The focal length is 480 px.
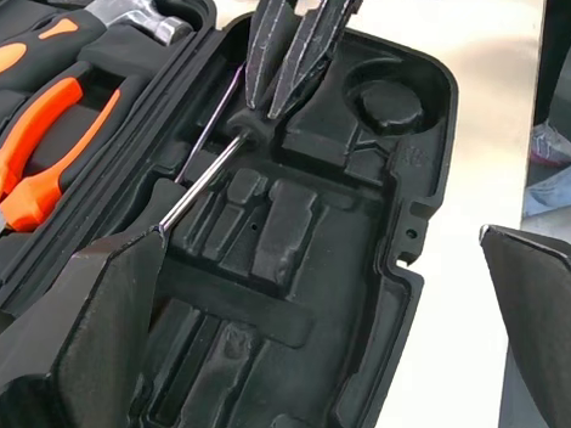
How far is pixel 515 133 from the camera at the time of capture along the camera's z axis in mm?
282

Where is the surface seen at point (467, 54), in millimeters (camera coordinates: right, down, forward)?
(121, -107, 319)

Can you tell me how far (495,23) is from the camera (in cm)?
34.0

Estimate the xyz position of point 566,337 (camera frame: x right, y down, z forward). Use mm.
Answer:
(44, 19, 73)

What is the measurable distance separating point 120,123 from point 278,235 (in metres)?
0.10

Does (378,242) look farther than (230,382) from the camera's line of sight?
Yes

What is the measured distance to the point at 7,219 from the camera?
0.21 metres

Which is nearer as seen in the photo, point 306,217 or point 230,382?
point 230,382

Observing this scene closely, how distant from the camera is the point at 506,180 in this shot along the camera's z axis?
262mm

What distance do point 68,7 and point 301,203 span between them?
211 millimetres

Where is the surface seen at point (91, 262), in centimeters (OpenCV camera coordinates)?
(-3.1, 0.8, 7.6)

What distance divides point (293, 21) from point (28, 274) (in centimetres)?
16.5

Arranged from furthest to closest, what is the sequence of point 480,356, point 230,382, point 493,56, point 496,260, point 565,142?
point 565,142 > point 493,56 > point 480,356 > point 230,382 > point 496,260

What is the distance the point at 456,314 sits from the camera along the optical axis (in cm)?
21.8

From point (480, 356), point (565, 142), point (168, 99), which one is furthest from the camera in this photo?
point (565, 142)

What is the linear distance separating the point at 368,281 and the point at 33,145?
17.5cm

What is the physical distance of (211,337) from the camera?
19.4 cm

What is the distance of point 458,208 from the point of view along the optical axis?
0.818 ft

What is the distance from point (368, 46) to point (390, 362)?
185mm

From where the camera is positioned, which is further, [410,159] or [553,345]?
[410,159]

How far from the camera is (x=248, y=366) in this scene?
7.37 inches

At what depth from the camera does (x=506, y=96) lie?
0.980 ft
